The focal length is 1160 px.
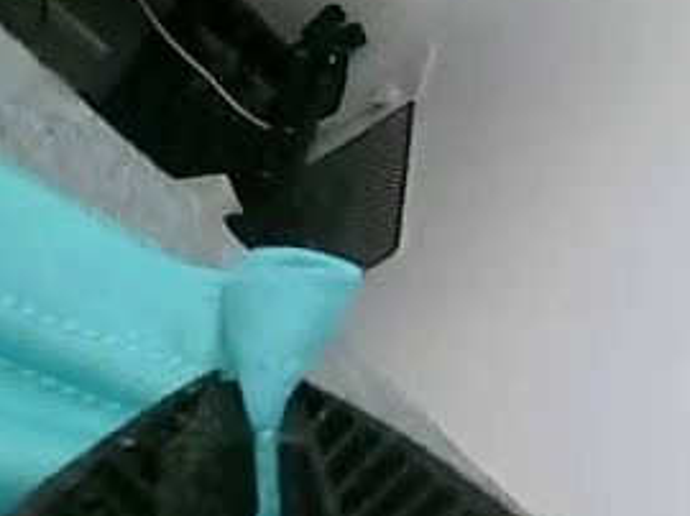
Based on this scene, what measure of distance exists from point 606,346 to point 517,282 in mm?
114

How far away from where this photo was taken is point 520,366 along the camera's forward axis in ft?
2.70

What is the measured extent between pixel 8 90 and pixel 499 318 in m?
0.50

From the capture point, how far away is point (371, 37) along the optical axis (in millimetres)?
1230

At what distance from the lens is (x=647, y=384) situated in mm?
736

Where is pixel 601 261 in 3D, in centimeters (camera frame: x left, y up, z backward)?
(-18.2, -0.3, -82.0)

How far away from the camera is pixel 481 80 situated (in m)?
1.04

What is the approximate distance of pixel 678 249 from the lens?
77.6 cm

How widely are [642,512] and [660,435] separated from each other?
0.05 meters

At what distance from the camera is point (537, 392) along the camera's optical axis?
0.80 metres

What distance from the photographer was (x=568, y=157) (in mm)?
905

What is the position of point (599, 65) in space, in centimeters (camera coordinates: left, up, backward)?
(-20.4, 15.5, -92.8)

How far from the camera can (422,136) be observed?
3.529 ft

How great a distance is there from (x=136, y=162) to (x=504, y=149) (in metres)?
0.55

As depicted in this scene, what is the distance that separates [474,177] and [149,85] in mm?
563

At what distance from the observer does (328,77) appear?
4.241 ft

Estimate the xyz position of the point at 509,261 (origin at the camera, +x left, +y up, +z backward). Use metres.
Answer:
(-0.127, -0.003, -0.891)

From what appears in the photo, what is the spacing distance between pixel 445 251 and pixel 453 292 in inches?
1.99
